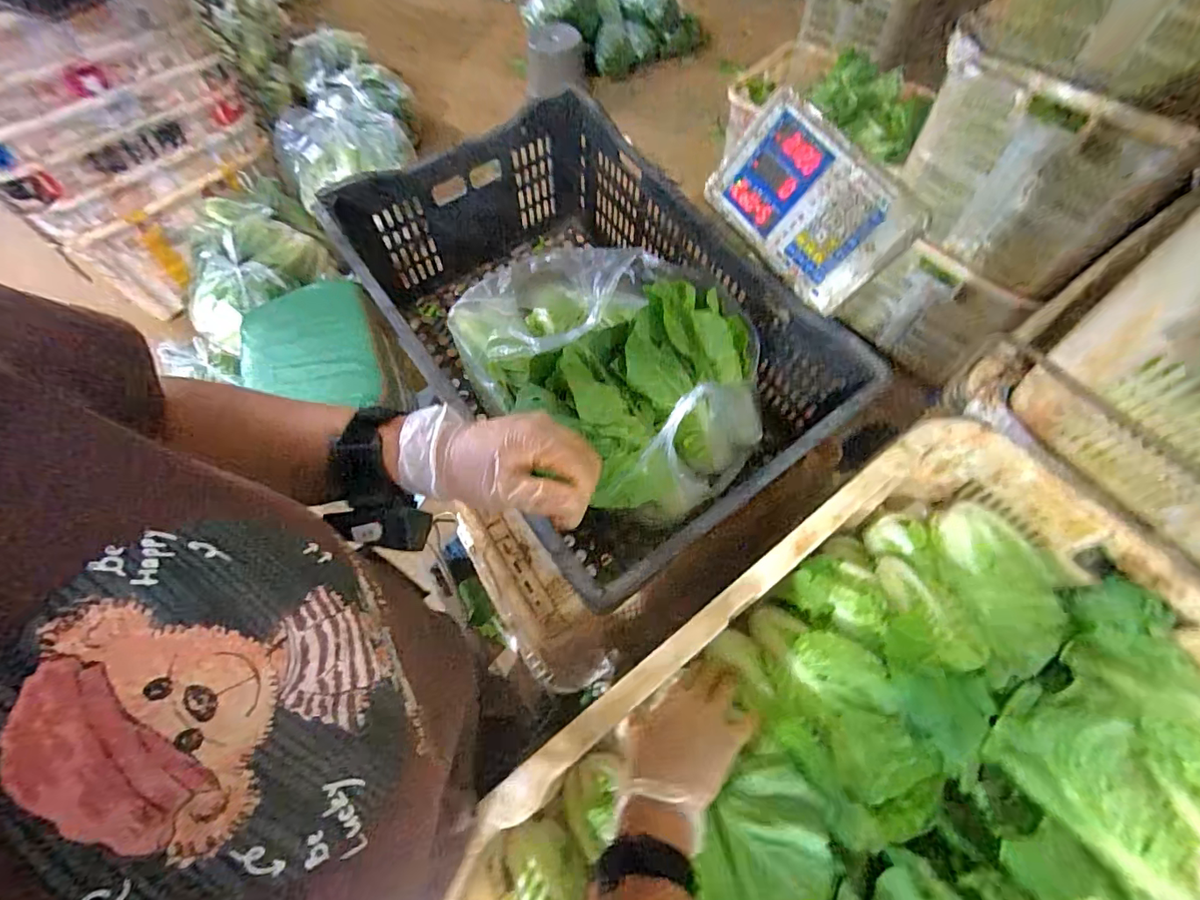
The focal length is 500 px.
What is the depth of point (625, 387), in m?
0.497
